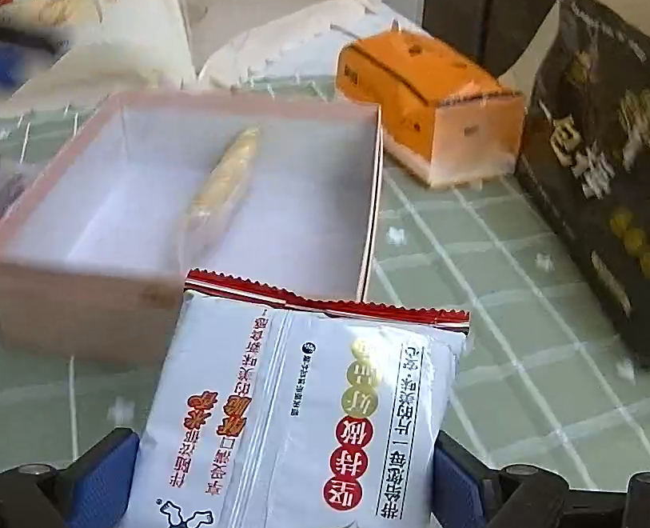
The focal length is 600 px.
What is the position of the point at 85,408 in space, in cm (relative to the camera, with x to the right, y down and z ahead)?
(-12.2, 7.3, 28.0)

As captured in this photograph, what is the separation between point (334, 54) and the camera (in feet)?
2.174

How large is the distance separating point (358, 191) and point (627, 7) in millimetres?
968

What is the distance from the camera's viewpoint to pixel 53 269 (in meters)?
0.263

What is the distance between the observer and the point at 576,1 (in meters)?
0.372

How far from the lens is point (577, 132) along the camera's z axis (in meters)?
0.382

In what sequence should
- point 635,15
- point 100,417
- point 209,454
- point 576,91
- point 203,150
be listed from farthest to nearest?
point 635,15 → point 203,150 → point 576,91 → point 100,417 → point 209,454

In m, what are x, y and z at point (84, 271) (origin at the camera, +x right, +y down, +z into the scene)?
(-0.112, 0.003, 0.261)

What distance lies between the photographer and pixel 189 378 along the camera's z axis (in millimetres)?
130

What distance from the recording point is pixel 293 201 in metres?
0.415

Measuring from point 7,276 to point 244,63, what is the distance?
0.392 meters

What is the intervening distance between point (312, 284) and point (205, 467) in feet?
0.755

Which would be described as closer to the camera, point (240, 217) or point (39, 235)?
point (39, 235)

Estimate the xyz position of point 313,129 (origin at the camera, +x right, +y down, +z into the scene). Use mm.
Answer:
(-7, -95, 413)

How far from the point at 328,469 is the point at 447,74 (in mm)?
370

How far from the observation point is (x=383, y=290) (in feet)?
1.172

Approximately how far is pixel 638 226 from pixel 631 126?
6.2 cm

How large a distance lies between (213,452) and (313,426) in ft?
0.072

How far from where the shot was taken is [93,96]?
54.0 cm

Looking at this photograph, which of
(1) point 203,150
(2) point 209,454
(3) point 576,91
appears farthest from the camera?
(1) point 203,150

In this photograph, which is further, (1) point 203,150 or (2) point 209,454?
(1) point 203,150

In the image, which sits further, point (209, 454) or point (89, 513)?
point (209, 454)

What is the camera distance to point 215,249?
0.370m
